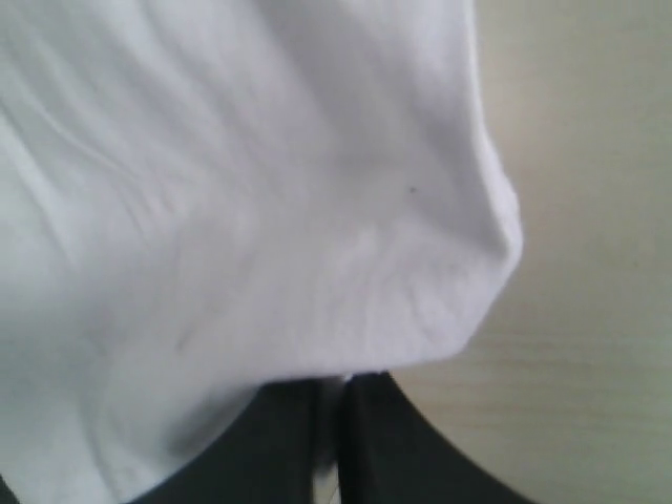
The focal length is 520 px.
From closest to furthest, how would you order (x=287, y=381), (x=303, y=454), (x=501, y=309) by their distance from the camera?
1. (x=303, y=454)
2. (x=287, y=381)
3. (x=501, y=309)

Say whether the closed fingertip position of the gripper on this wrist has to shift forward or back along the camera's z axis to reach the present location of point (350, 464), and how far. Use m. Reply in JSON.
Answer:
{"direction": "back", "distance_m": 0.034}

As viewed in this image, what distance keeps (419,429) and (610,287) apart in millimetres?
53

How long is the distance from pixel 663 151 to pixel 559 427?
0.081 metres

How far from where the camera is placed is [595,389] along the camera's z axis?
0.401 feet

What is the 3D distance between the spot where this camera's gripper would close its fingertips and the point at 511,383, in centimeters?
4.7

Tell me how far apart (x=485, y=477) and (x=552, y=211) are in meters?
0.052

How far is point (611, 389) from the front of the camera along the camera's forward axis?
12.1 cm

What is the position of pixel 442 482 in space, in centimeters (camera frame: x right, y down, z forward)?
(1.3, 3.1, 6.4)

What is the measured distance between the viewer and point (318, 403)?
9.1cm

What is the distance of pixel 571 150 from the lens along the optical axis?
0.296 ft

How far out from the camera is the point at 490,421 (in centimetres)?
14.3

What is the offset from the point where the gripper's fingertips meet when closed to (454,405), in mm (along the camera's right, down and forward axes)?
(34, 16, 24)

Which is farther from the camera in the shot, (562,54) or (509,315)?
(509,315)

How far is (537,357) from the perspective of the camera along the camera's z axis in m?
0.123

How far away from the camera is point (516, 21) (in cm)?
8.1

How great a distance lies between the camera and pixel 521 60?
0.084m

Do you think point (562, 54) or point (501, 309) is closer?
point (562, 54)

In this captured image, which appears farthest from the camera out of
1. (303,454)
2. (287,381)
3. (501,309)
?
(501,309)

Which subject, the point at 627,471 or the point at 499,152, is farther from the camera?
the point at 627,471

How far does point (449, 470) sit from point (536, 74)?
6.2cm

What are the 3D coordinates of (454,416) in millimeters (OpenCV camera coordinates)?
(34, 52, 147)

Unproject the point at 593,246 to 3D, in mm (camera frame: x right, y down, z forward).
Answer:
(50, 2, 100)

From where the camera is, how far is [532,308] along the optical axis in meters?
0.114

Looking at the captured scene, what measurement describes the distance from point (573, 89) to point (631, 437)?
3.63 inches

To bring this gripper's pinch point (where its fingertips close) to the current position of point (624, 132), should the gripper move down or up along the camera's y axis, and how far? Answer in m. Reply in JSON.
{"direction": "up", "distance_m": 0.048}
